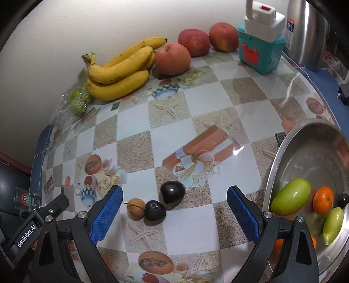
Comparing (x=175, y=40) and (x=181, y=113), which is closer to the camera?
(x=181, y=113)

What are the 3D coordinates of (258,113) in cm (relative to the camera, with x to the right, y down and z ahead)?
(12.3, -5.3, 16.1)

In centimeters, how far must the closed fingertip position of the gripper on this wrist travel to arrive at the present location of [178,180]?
3.7

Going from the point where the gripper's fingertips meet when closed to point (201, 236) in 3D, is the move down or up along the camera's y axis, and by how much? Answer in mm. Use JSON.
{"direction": "down", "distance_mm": 67}

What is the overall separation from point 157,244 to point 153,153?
0.420ft

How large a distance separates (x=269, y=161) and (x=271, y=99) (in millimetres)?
104

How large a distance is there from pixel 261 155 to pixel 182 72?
0.667 ft

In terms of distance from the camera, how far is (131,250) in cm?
14.6

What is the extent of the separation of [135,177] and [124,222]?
72 mm

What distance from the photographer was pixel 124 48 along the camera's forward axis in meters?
0.268

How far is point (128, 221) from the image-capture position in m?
0.164

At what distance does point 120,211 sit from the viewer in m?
0.173

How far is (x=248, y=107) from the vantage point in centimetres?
16.9

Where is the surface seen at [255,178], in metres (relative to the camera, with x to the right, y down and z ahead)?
(0.099, 0.035, 0.138)

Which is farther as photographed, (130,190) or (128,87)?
(128,87)

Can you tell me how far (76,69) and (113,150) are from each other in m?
0.334

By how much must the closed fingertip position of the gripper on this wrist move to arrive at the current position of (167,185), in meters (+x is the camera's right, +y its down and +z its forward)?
(-0.009, 0.004, 0.018)

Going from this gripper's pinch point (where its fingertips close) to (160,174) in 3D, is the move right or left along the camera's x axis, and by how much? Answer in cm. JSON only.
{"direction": "left", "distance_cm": 1.9}

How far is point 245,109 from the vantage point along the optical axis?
0.556ft

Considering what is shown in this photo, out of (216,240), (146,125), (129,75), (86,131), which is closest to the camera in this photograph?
(216,240)

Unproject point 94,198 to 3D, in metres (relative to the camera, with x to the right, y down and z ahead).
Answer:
(-0.141, 0.085, 0.196)

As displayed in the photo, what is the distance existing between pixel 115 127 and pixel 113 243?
0.204m

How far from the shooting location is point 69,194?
218 mm

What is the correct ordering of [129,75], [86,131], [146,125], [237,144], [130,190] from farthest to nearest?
[86,131]
[129,75]
[146,125]
[130,190]
[237,144]

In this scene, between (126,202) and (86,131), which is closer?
(126,202)

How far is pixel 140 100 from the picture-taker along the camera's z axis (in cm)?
23.5

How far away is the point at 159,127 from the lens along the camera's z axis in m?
0.202
